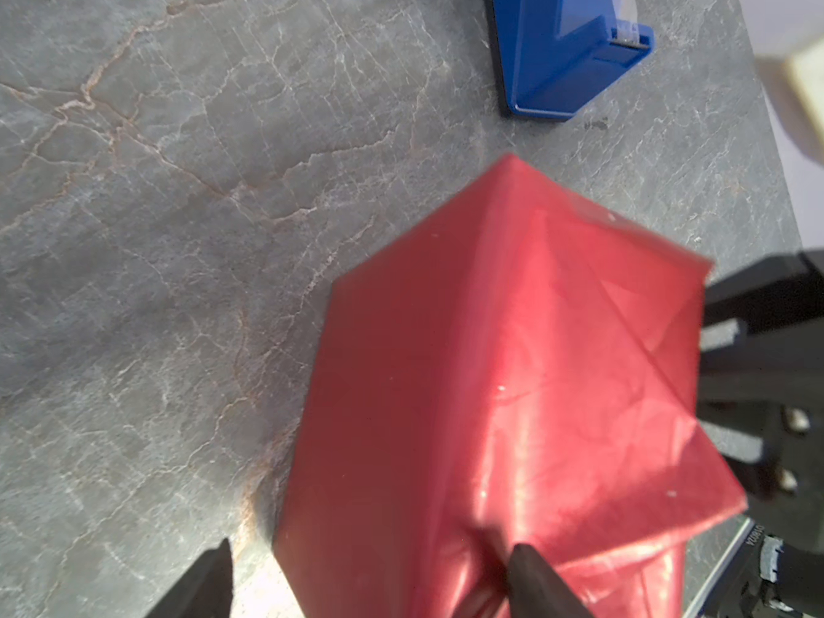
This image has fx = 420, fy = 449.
Ignoring sideways offset, the paper near (495, 390) is ahead of the fingertips along the approach axis by 18 mm.
Ignoring sideways offset, the blue tape dispenser near (566, 45) is ahead of the fingertips along the approach axis by 208 mm.
Compared with the fingertips, the blue tape dispenser near (566, 45) sits off to the side by 117 mm right.
Lining my fingers up with the paper near (495, 390) takes a sideways move of 32 mm right.
